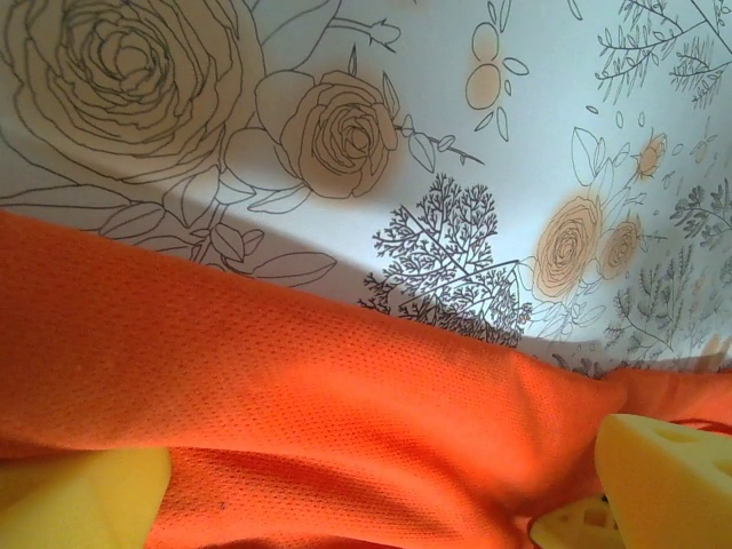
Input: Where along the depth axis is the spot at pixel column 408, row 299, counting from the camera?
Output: 4.9 inches
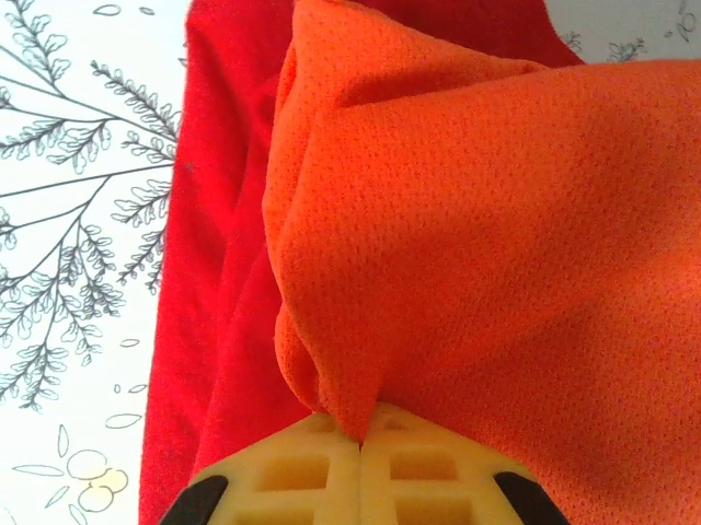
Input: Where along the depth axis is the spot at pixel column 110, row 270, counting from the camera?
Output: 4.3 inches
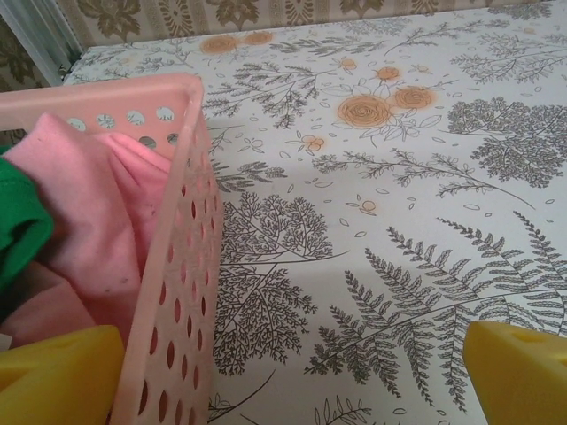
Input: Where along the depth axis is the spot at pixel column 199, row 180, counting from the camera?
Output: 6.0 inches
